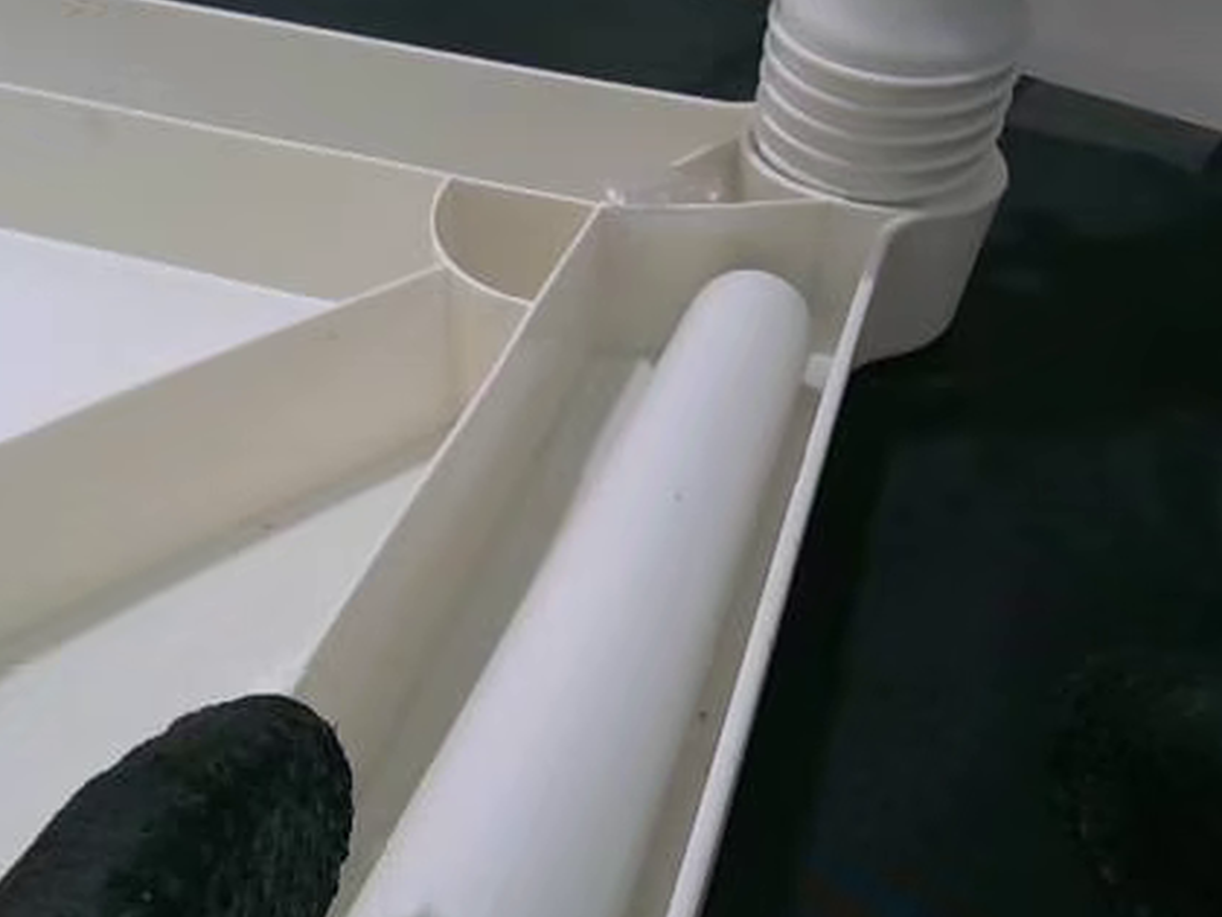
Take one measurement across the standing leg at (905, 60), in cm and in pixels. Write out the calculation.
Real span ≈ 4.8 cm
Endpoints: (763, 43), (1017, 75)
Apparent span = √((1017 − 763)² + (75 − 43)²) = 256 px
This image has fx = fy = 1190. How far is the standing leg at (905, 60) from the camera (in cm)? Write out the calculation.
Distance from the camera = focal length × real span ÷ apparent span = 1190 × 4.8 ÷ 256 = 22.3 cm
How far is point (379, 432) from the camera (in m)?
0.213
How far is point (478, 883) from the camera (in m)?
0.126
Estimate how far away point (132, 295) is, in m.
0.247
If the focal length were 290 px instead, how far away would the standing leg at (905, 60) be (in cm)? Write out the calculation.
Distance from the camera = focal length × real span ÷ apparent span = 290 × 4.8 ÷ 256 = 5.4 cm
